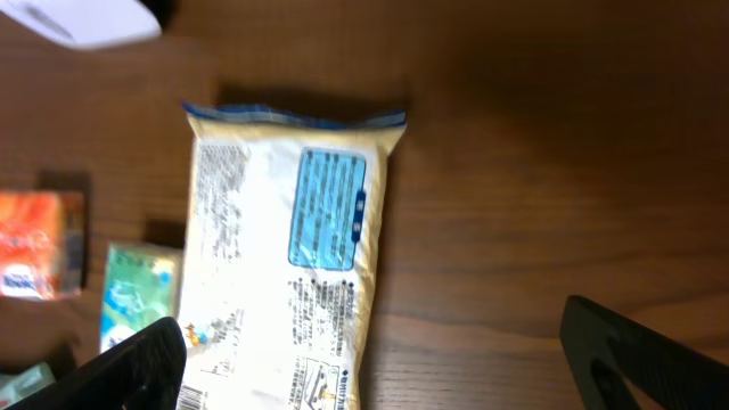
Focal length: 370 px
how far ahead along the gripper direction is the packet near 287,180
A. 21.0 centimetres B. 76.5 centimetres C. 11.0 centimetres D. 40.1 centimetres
C
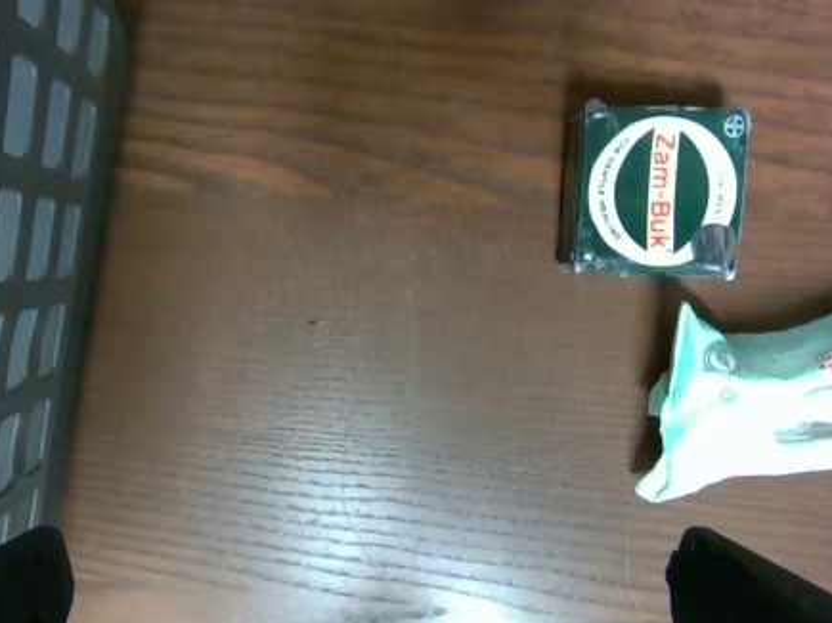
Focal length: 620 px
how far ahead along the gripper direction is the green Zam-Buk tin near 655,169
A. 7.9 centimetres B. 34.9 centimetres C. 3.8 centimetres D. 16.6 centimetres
D
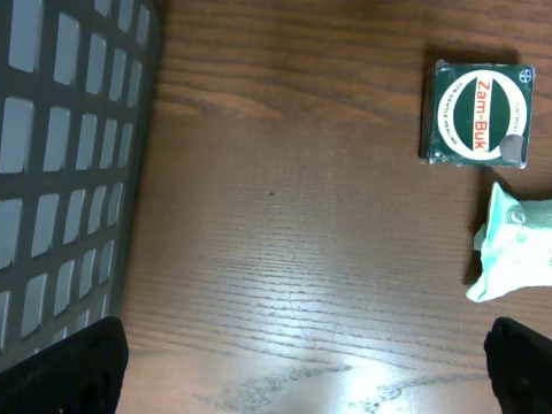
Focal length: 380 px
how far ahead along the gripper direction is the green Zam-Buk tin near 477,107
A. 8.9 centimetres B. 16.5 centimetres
B
